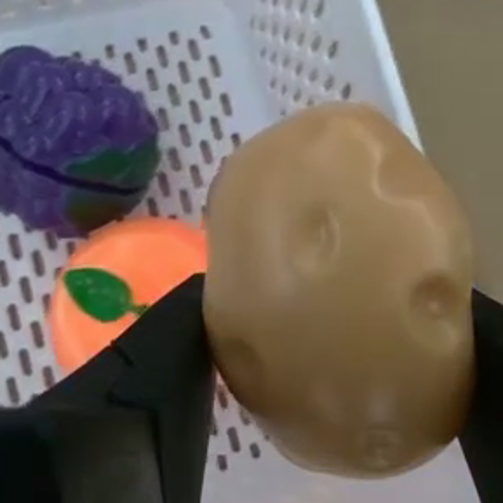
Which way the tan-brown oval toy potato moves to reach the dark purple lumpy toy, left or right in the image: left.
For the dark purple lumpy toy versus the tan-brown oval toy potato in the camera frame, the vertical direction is up.
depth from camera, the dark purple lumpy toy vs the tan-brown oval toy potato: farther
